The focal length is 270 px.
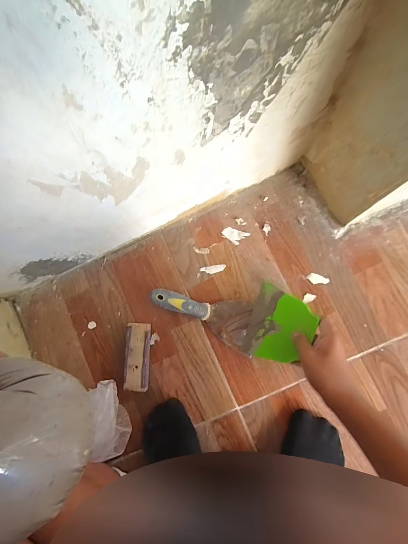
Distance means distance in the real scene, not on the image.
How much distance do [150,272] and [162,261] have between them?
1.19 inches

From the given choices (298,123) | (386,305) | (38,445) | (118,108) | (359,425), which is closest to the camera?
(38,445)

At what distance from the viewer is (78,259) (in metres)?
0.491

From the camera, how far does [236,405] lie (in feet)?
1.550

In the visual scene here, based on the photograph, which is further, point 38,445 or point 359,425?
point 359,425

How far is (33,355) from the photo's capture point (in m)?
0.516

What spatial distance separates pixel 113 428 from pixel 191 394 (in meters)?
0.341

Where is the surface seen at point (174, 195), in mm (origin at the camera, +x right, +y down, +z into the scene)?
(-48, -122, 425)

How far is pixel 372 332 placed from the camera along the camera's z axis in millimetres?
463

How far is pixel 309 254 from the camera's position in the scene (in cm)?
48.6

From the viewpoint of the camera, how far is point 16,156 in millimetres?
232

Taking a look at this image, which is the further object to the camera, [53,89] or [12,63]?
[53,89]

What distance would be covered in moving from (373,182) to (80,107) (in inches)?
13.97

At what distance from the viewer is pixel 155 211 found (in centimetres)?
44.7

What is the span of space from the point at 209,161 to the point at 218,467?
0.493 m

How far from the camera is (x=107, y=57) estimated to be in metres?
0.185

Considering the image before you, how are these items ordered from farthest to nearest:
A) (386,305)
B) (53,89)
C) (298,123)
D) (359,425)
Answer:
(386,305), (298,123), (359,425), (53,89)

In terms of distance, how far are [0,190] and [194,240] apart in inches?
12.13

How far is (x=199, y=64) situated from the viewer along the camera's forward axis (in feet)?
0.718

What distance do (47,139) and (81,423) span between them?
22.5 centimetres

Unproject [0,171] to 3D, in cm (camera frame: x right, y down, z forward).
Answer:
(-18.3, -9.1, 23.9)

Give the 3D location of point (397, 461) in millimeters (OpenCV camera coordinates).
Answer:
(211, 206, 289)
